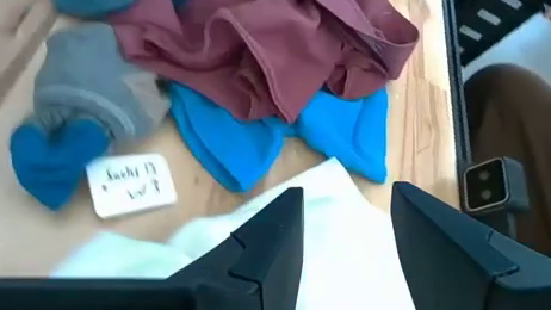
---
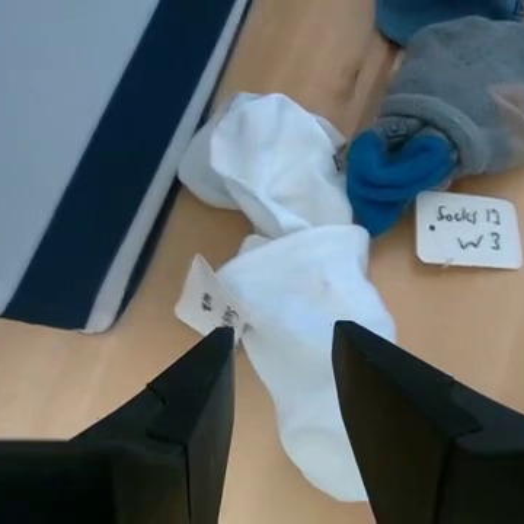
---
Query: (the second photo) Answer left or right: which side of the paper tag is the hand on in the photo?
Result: Left
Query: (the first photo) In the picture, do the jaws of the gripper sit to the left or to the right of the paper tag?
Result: Right
